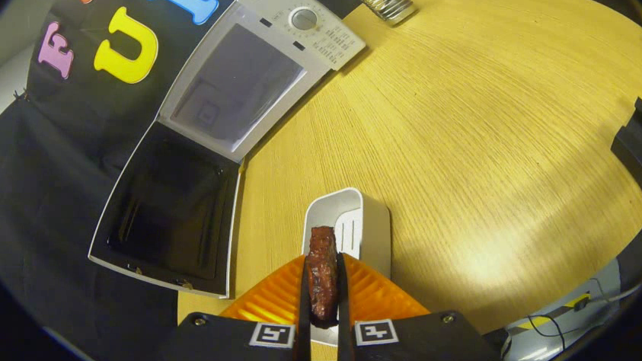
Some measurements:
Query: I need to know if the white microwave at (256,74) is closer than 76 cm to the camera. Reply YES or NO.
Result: YES
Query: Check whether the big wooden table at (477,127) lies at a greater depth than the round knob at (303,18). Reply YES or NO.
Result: NO
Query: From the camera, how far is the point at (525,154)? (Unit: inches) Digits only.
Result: 5.3
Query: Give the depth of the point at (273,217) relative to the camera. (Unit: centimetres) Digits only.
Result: 35.2
